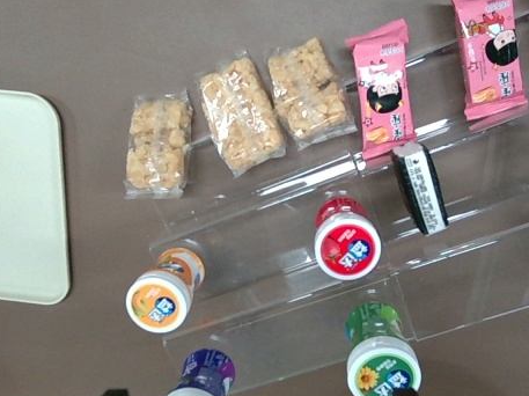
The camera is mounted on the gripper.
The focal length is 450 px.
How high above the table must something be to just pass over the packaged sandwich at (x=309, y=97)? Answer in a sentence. The top of the packaged sandwich at (x=309, y=97) is 6.2 centimeters above the table.
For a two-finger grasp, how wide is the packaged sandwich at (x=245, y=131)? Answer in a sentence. Edge to edge, the packaged sandwich at (x=245, y=131) spans 7.2 centimeters.
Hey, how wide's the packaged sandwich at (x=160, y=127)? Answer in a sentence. Width-wise, the packaged sandwich at (x=160, y=127) comes in at 6.4 centimeters.
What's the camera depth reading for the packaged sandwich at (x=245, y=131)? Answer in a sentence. The camera is separated from the packaged sandwich at (x=245, y=131) by 46.6 centimeters.
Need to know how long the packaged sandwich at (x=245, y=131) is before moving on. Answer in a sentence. The longest measurement of the packaged sandwich at (x=245, y=131) is around 10.9 centimeters.
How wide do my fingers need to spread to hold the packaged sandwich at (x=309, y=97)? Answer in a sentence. The breadth of the packaged sandwich at (x=309, y=97) is about 7.1 centimeters.
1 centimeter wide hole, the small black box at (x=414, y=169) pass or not no
